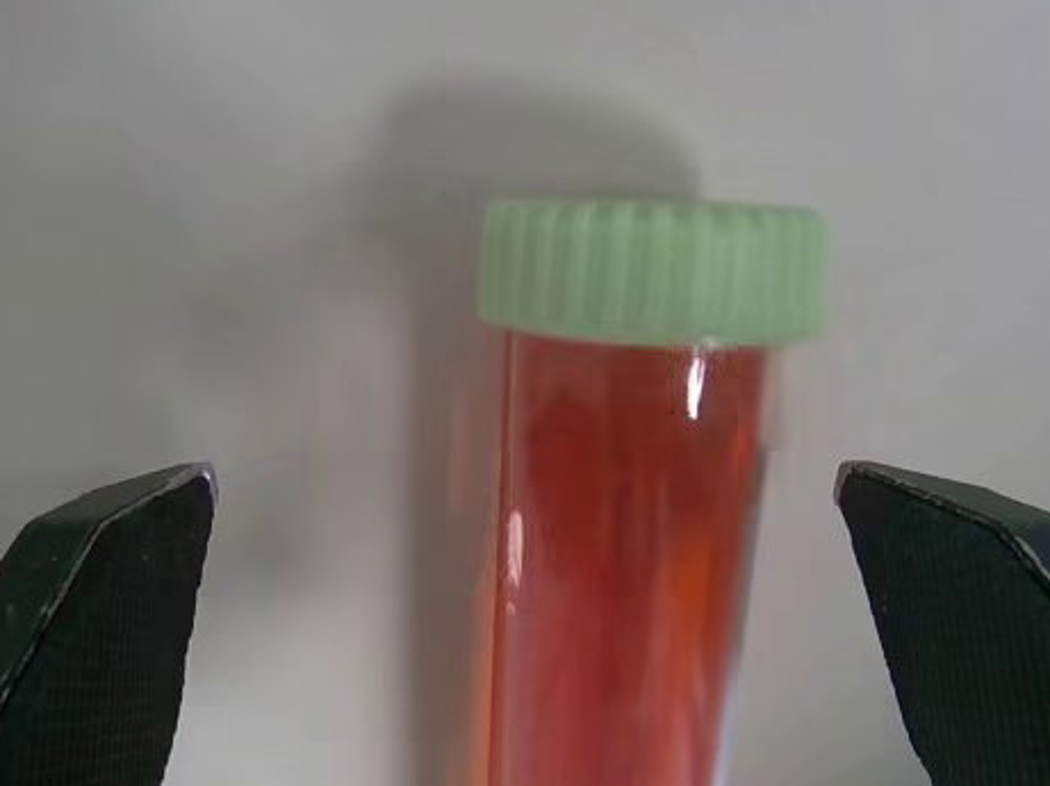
How long would the green cap at column 632, row 272 be if I held it up to a ruler? About 1.5 inches.
For a two-finger grasp, how wide is the green cap at column 632, row 272? Best guess: 0.6 inches.
